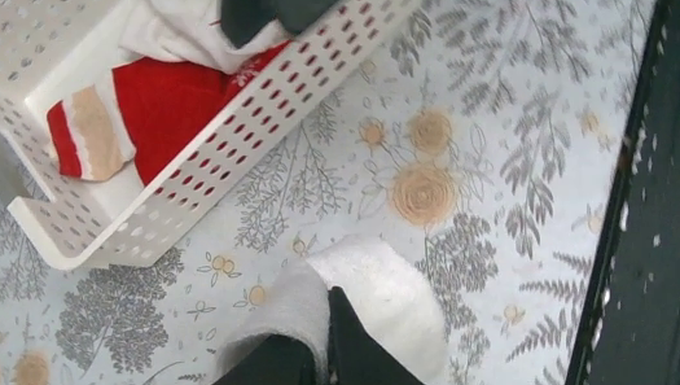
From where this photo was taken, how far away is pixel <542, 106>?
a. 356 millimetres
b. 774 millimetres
a. 356 millimetres
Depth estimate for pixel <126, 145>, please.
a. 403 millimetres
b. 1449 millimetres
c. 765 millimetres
a. 403 millimetres
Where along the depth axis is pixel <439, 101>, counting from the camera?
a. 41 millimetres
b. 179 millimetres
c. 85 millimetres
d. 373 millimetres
d. 373 millimetres
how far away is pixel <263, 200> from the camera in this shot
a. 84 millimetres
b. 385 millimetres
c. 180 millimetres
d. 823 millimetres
b. 385 millimetres
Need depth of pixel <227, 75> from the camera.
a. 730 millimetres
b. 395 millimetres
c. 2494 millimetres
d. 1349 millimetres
b. 395 millimetres
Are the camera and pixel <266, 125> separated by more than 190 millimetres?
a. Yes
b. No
a. Yes
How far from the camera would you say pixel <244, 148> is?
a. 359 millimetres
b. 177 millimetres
a. 359 millimetres
